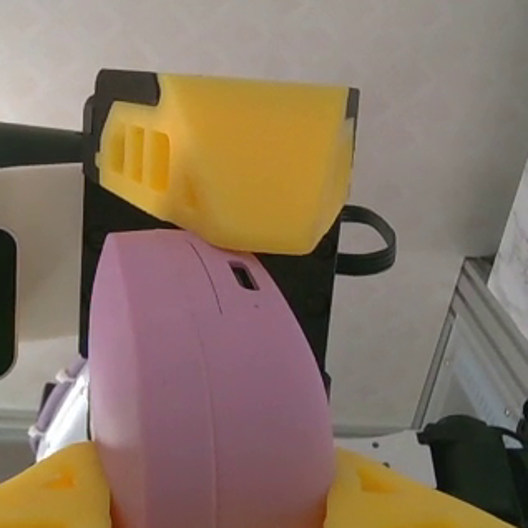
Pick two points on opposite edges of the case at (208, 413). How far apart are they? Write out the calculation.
Physical size: about 3.0 cm
Opposite edges: (92, 425), (325, 402)
Size in the image = sqrt((325 - 92)^2 + (425 - 402)^2) = 234 px
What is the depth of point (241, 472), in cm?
7.2
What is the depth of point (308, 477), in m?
0.08
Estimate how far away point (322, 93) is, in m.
0.11
